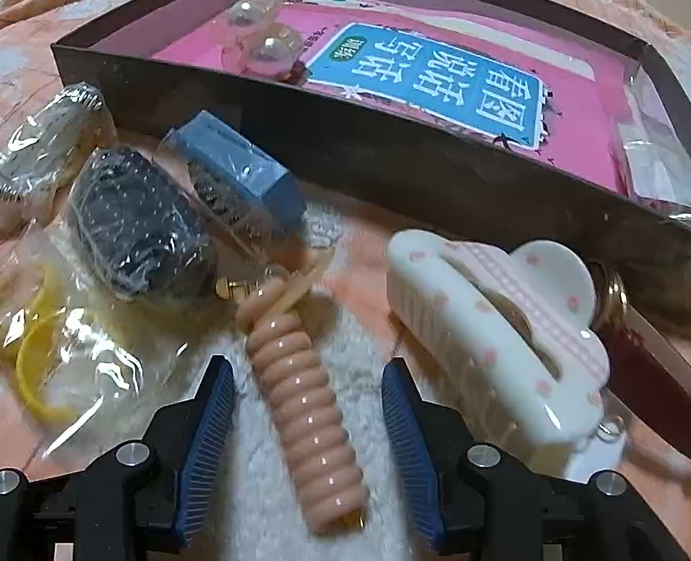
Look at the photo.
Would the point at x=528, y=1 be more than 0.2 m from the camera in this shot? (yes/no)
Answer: yes
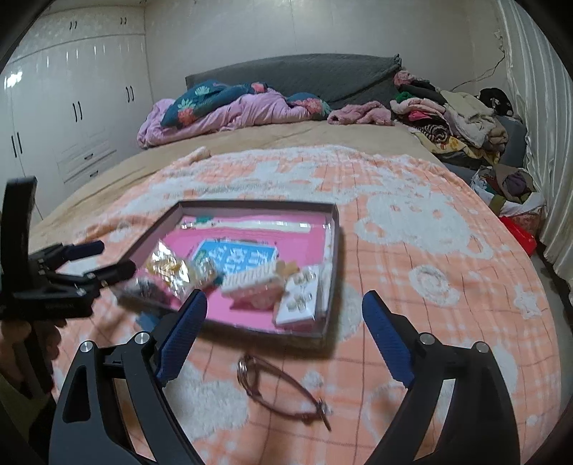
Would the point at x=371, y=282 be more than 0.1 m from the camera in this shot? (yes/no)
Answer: yes
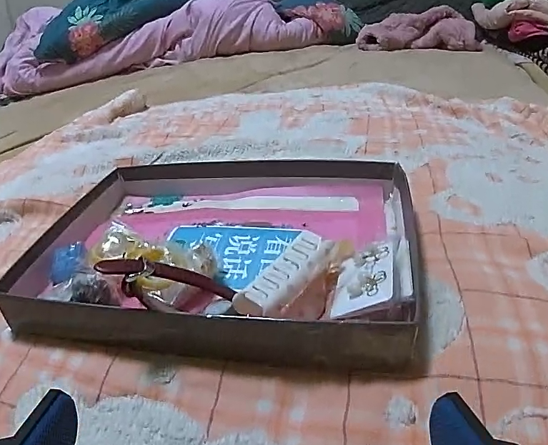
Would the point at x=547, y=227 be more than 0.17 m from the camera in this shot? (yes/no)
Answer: yes
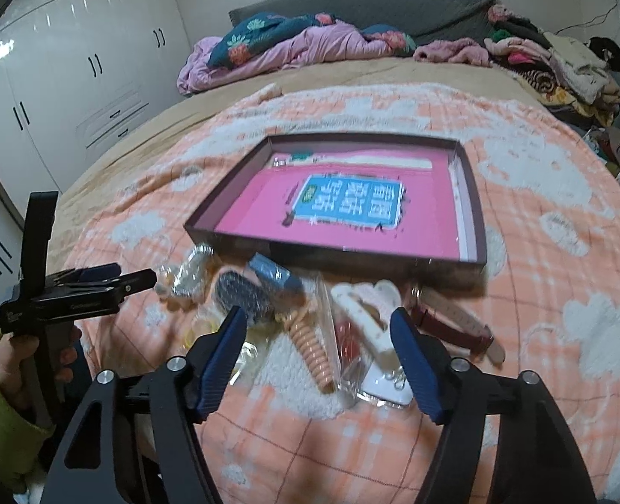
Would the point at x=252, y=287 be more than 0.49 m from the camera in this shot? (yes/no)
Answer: no
